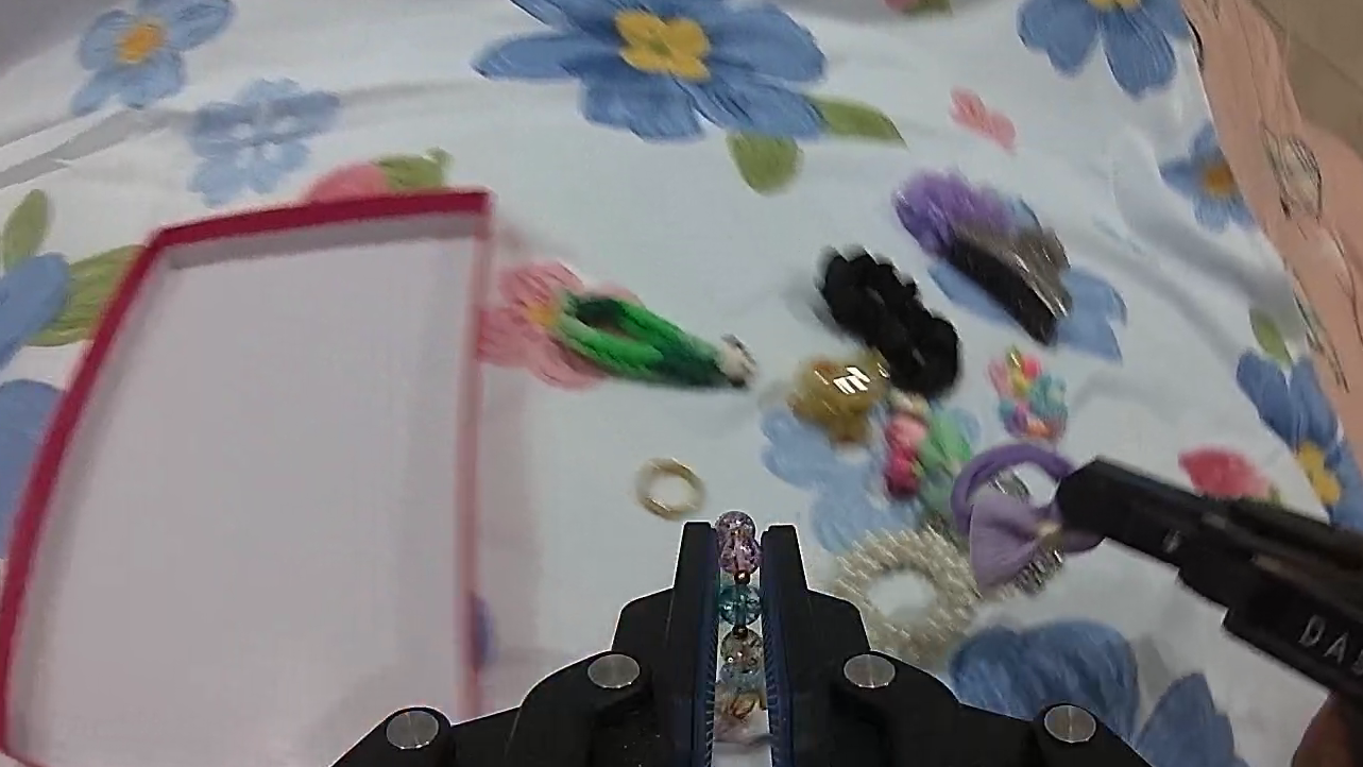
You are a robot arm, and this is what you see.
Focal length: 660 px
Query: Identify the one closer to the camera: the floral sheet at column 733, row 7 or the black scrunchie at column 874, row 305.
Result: the black scrunchie
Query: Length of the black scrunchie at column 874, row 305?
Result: 9.0 cm
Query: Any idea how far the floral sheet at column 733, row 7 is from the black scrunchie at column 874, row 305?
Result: 35.9 cm
